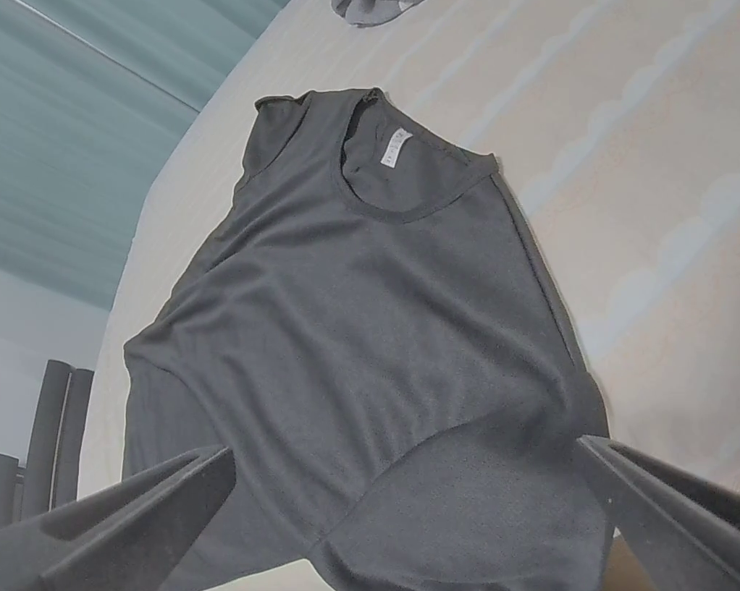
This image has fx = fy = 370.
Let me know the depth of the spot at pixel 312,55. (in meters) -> 0.518 meters
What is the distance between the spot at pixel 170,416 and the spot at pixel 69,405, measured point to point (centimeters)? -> 217.7 centimeters
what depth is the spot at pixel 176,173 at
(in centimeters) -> 102.0 centimeters
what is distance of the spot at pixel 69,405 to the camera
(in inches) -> 72.8 inches
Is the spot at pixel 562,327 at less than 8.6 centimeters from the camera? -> no
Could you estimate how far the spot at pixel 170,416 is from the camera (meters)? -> 0.407 meters
